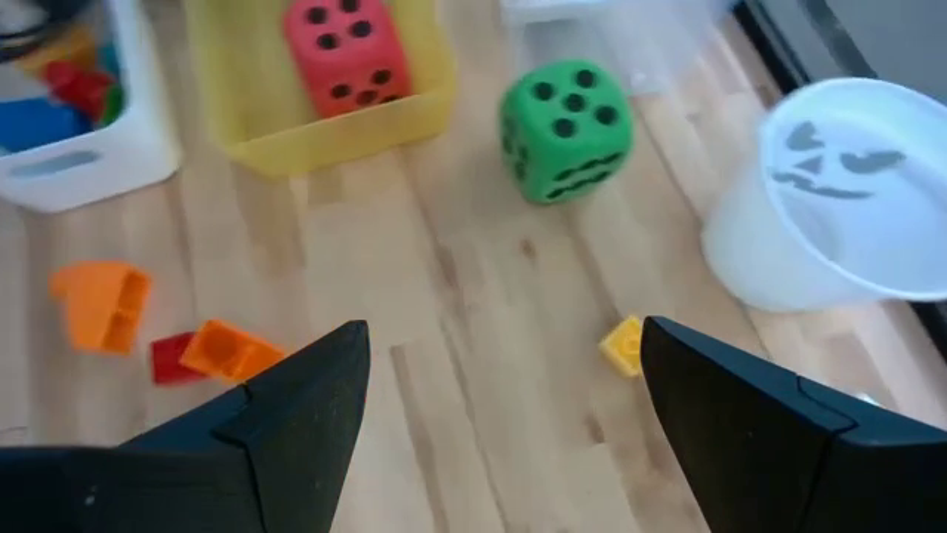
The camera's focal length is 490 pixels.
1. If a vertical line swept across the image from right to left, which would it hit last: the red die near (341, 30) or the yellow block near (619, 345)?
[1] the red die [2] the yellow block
1
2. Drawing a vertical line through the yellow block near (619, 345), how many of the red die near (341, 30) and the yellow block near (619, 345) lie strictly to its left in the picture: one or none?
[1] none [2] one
2
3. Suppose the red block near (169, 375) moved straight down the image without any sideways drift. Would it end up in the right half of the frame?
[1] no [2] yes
1
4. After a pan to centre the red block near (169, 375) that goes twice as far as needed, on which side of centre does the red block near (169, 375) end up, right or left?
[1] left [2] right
2
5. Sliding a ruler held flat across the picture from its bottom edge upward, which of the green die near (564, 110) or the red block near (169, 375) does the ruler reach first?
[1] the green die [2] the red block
2
